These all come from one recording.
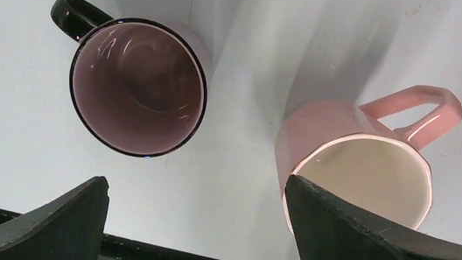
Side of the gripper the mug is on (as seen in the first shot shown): left
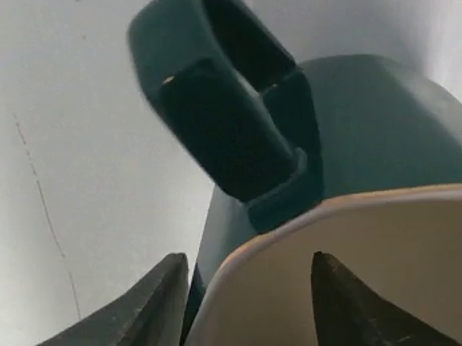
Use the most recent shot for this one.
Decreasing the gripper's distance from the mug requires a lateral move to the right.
